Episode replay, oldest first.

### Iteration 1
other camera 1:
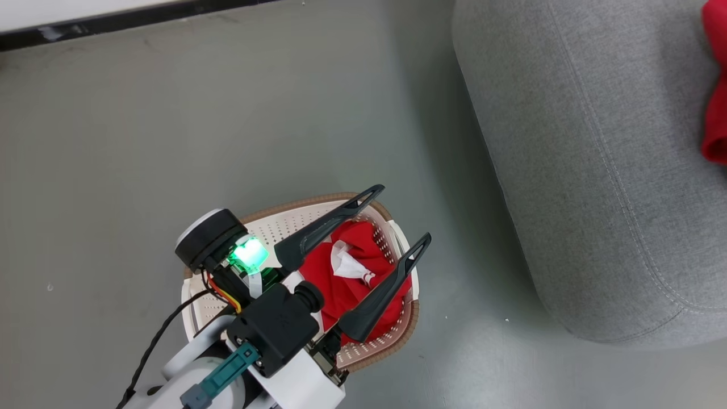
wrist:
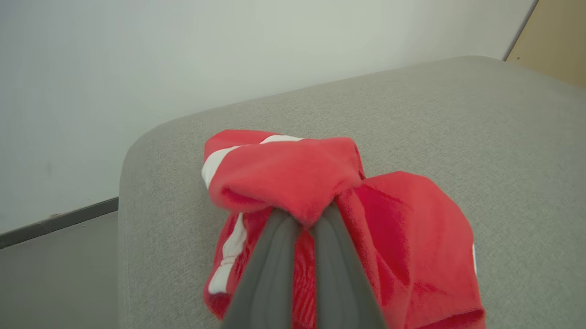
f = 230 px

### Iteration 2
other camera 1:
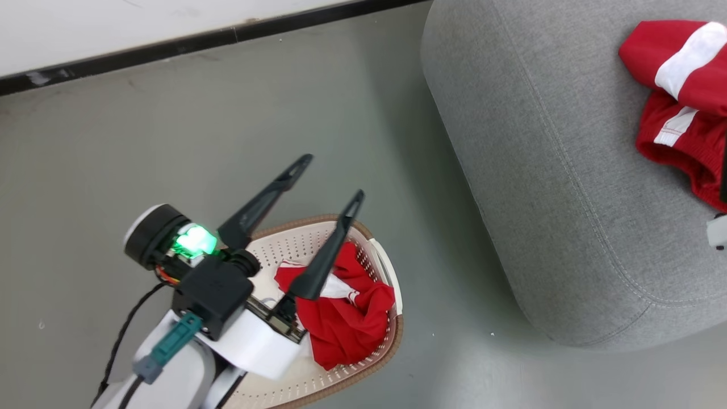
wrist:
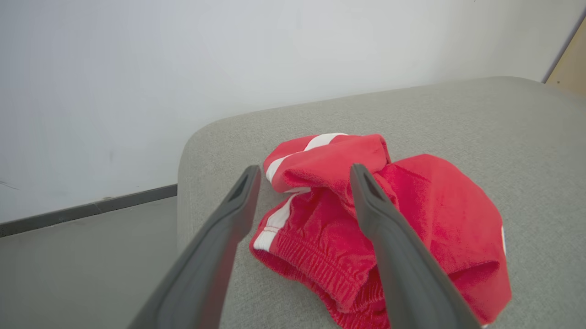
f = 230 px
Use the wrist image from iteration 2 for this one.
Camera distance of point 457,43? ~29.4 inches.
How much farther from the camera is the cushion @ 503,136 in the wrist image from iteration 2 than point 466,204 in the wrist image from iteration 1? 5.0 inches.
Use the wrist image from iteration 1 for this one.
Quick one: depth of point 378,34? ~26.6 inches.
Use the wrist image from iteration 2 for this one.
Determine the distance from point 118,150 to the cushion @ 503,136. ~33.7 inches.
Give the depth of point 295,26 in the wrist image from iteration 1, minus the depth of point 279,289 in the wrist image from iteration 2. 14.3 inches.
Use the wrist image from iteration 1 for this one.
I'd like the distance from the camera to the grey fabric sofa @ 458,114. ~12.9 inches.
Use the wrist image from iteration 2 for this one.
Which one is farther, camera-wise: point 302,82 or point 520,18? Point 520,18.
